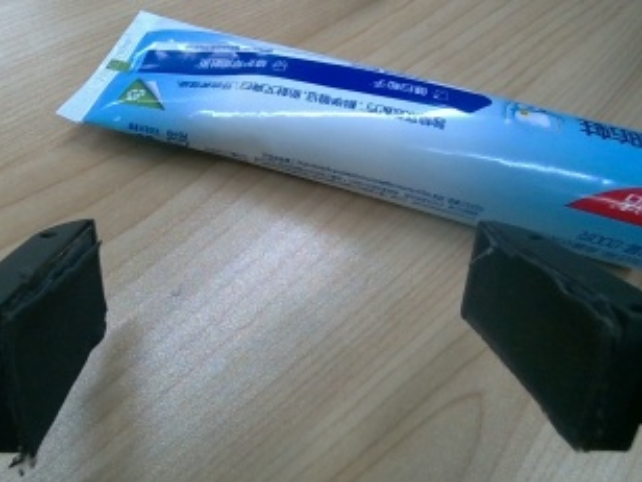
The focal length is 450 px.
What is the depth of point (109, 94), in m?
0.143
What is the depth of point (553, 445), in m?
0.118
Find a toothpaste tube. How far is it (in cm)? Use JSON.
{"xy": [453, 151], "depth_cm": 12.4}
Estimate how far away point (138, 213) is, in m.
0.138
